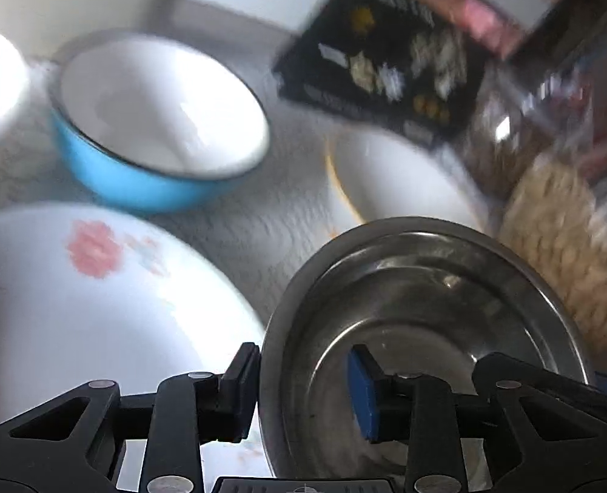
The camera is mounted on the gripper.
depth from camera for pixel (166, 190)
(Unit: cm) Roughly is fine.
Answer:
22cm
Where in the image can you see the blue bowl?
Answer:
(157, 131)
Point to the worktop, then give the depth in cm.
Answer:
(254, 216), 33cm
Find the depth of the white flower plate at (60, 325). (Unit: cm) Roughly is fine.
Answer:
20cm
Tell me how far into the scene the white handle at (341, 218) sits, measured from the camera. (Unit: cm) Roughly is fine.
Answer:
This photo doesn't show any white handle.
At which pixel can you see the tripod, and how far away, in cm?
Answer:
There isn't a tripod in this view.
